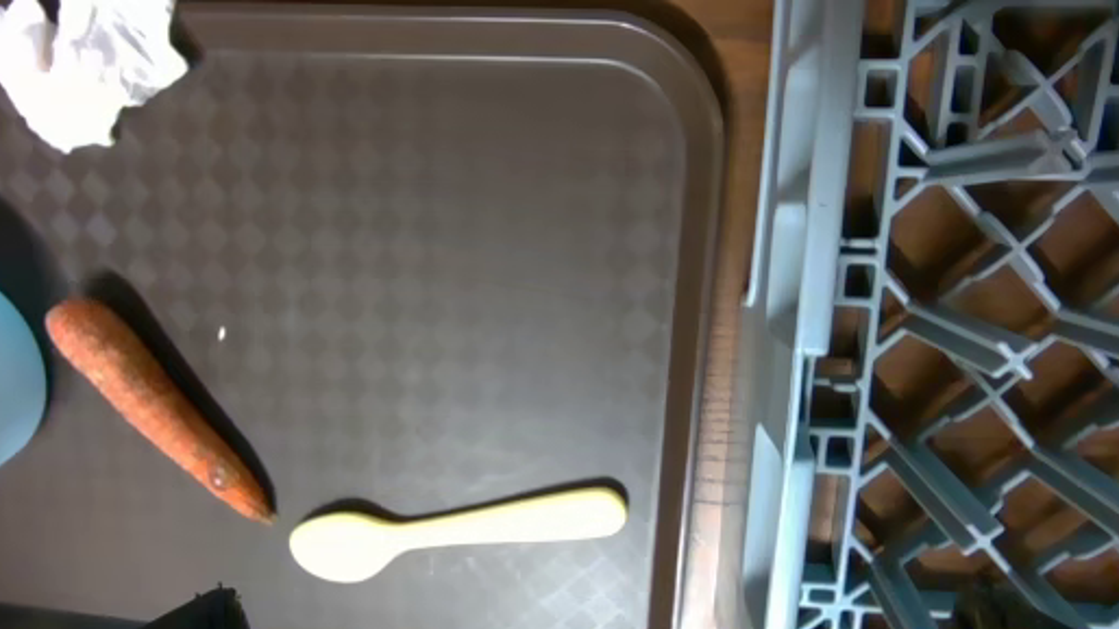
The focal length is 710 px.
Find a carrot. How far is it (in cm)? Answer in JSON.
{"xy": [99, 344], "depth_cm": 29.6}
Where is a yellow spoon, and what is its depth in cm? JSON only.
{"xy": [345, 543], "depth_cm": 32.5}
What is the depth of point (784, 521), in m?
0.200
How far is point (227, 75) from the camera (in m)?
0.285
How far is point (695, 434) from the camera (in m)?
0.295
